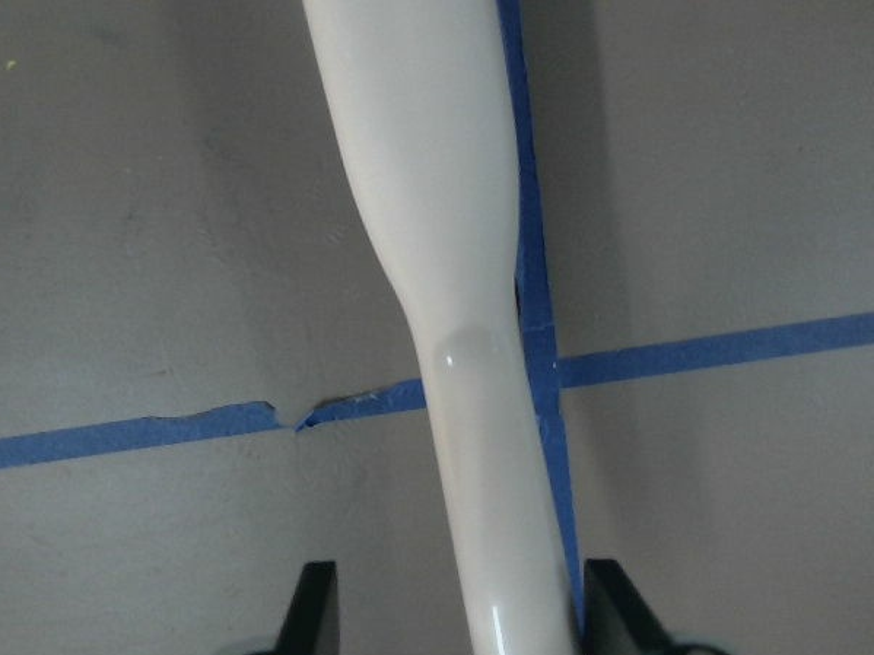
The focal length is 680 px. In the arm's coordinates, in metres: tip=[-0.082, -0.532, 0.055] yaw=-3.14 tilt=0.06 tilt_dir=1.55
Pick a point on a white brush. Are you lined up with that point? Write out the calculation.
White brush: pixel (415, 73)
Spot straight below the gripper: (460, 596)
Gap right in the image ≈ -0.008 m
Gap up in the image ≈ 0.116 m
Image right, in the arm's axes = (cos(yaw), sin(yaw)) = (cos(-3.14), sin(-3.14)) = (-1.000, -0.002)
Image up, in the arm's axes = (-sin(yaw), cos(yaw)) = (0.002, -1.000)
Move = gap right × image right + gap up × image up = -0.008 × (-1.000, -0.002) + 0.116 × (0.002, -1.000) = (0.008, -0.116) m
New position = tip + move = (-0.082, -0.532) + (0.008, -0.116) = (-0.074, -0.648) m
Length of the move = √(0.008² + (-0.116)²) = 0.116 m
Lined up (within 0.02 m)? 0.116 ≥ 0.02, so no
